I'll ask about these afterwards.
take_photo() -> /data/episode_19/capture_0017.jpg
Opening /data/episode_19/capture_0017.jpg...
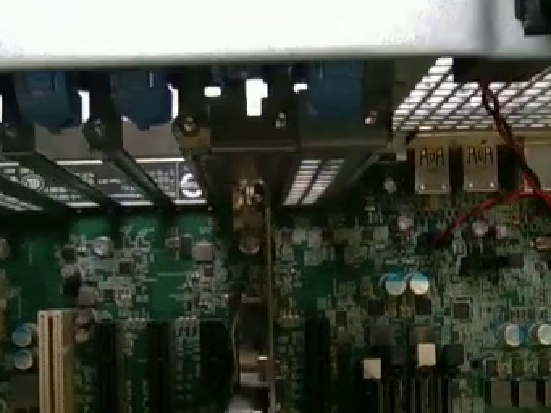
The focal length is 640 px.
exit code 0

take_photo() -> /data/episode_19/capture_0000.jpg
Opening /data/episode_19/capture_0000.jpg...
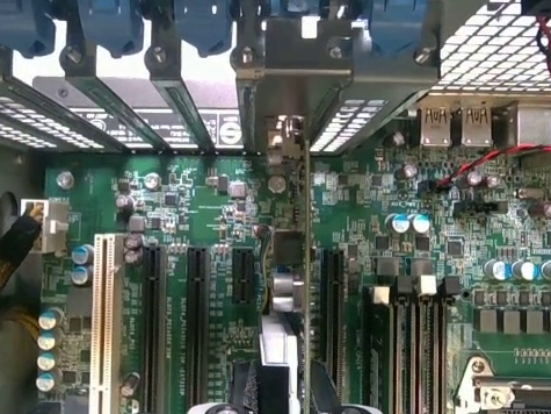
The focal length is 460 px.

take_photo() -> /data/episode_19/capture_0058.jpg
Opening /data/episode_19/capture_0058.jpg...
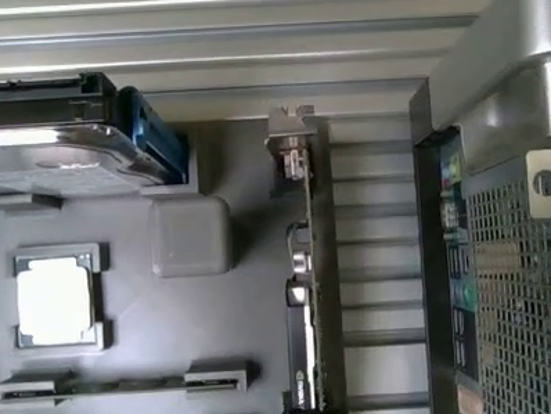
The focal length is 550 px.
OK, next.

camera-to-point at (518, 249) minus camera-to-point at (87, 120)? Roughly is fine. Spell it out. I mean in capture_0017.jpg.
Four inches.
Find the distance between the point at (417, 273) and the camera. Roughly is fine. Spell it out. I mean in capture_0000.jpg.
Eight inches.
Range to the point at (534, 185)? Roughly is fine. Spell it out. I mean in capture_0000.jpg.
Nine inches.
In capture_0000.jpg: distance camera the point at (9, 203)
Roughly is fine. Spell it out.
Eight inches.
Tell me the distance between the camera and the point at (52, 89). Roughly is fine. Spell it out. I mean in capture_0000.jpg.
Five inches.
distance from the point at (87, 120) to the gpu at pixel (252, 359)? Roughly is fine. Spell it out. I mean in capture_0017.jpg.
Three inches.
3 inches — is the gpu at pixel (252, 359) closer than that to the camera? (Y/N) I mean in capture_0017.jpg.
N.
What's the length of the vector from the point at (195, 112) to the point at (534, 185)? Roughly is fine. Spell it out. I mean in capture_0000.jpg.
Seven inches.
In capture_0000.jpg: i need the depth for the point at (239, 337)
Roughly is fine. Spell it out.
Eight inches.
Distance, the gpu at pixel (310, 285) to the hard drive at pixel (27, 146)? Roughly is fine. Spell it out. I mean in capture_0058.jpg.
Five inches.
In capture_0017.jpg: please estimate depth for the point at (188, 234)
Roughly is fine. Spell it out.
Ten inches.
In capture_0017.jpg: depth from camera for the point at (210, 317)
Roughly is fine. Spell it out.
Ten inches.
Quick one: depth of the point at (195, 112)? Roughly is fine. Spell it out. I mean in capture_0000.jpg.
Five inches.
